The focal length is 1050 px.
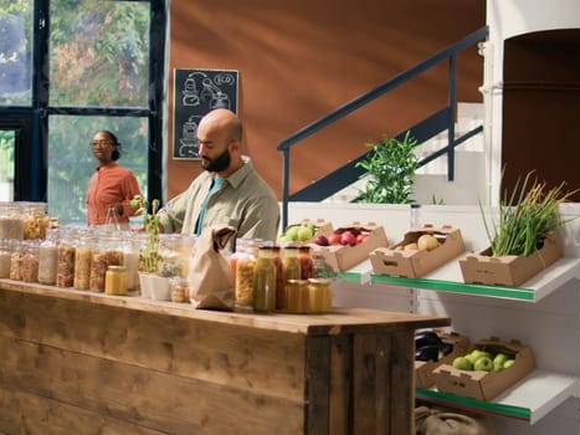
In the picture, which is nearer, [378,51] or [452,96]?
[452,96]

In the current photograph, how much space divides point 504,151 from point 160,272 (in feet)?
16.9

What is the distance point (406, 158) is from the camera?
7966 millimetres

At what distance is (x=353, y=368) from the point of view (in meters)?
3.40

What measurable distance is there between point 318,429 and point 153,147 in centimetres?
617

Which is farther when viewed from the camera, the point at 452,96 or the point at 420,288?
the point at 452,96

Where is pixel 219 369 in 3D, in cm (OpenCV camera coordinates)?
(-24, 52, 359)

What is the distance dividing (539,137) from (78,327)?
5229 millimetres

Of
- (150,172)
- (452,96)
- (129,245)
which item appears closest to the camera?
(129,245)

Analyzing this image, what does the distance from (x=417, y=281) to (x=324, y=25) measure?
5004mm

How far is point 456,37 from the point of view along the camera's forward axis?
30.3 ft

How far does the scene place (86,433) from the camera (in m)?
4.21

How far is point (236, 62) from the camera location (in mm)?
8988

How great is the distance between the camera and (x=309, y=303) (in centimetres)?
350

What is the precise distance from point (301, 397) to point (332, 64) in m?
6.15

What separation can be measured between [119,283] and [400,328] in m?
1.10

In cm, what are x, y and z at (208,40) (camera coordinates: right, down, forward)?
(-70, -152, 898)

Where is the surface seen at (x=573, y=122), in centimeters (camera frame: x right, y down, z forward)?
(231, -77, 867)

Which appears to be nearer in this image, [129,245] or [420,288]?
[129,245]

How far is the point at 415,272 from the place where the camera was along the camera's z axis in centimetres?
453

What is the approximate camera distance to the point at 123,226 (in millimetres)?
5912

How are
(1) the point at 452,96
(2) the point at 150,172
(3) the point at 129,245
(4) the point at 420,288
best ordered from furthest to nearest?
(2) the point at 150,172, (1) the point at 452,96, (4) the point at 420,288, (3) the point at 129,245

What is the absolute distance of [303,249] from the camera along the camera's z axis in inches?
142
